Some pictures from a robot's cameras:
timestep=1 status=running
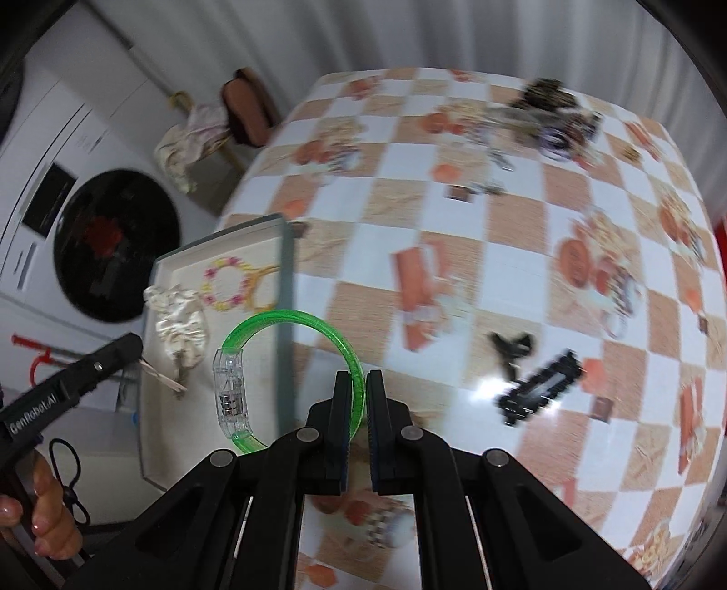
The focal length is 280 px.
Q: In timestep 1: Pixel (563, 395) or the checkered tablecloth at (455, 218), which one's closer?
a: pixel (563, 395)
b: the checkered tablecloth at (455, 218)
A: a
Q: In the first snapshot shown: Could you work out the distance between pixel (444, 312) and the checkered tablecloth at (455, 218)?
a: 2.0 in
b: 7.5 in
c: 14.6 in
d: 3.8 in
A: d
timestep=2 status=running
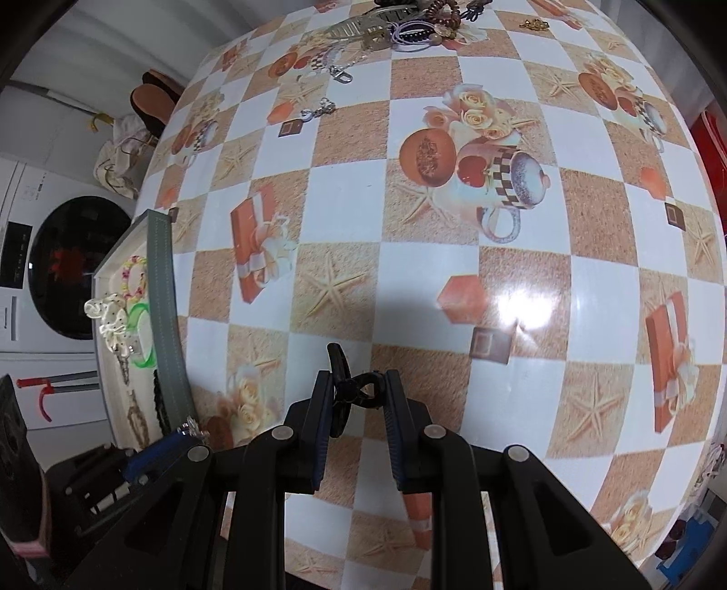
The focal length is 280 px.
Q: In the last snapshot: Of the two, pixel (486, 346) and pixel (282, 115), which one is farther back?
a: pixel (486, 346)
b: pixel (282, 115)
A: b
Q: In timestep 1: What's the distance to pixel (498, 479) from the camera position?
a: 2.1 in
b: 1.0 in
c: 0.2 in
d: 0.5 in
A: a
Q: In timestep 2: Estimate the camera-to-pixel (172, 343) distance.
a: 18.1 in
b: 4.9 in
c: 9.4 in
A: c
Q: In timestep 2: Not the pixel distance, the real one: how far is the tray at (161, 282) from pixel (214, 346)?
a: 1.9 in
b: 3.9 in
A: b
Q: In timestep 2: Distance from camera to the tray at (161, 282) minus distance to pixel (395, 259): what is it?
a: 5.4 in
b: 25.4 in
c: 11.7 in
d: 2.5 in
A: d
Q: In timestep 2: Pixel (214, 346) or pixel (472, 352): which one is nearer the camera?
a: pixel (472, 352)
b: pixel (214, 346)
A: a
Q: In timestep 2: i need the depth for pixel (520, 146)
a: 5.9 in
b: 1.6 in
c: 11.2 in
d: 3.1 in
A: a
